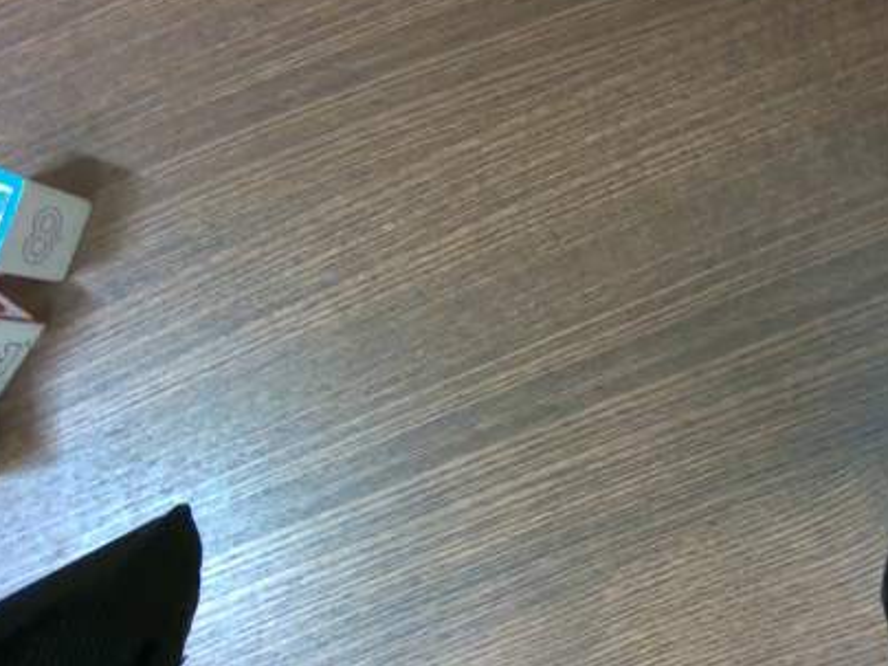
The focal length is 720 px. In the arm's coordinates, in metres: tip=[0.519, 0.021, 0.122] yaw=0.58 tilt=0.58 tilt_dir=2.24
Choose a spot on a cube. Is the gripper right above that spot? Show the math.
Cube: pixel (1, 220)
Spot straight below the gripper: (568, 465)
Error right in the picture ≈ -0.173 m
Error up in the picture ≈ 0.074 m
Picture right, in the arm's axes = (cos(yaw), sin(yaw)) = (cos(0.58), sin(0.58)) = (0.836, 0.548)
Picture up, in the arm's axes = (-sin(yaw), cos(yaw)) = (-0.548, 0.836)
Move = error right × picture right + error up × picture up = -0.173 × (0.836, 0.548) + 0.074 × (-0.548, 0.836) = (-0.185, -0.033) m
Target = tip + move = (0.519, 0.021) + (-0.185, -0.033) = (0.334, -0.012) m
Distance to move = √((-0.185)² + (-0.033)²) = 0.188 m
Lined up (within 0.02 m)? 0.188 ≥ 0.02, so no
